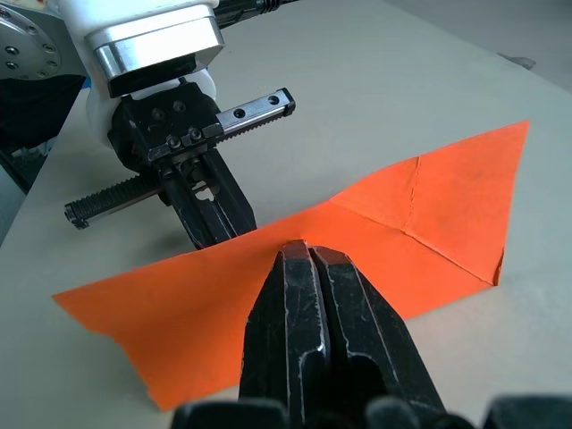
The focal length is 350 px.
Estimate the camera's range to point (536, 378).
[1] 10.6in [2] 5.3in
2
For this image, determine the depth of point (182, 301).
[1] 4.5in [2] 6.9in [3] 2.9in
1
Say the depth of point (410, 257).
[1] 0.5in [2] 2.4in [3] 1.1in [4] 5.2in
4
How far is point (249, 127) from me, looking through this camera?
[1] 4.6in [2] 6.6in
2
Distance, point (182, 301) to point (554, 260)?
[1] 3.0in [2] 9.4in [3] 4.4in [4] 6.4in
4
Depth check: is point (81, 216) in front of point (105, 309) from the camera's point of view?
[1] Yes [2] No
2
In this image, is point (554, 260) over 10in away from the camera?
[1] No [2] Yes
1
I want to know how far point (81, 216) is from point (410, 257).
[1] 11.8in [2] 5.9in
2
